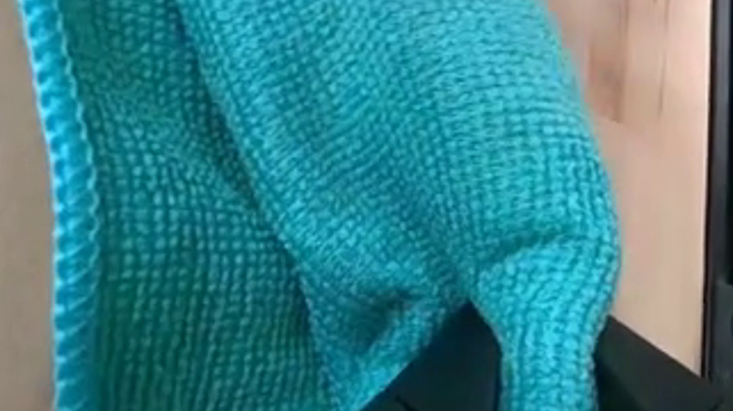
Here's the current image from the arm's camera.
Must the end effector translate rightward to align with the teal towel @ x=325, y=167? no
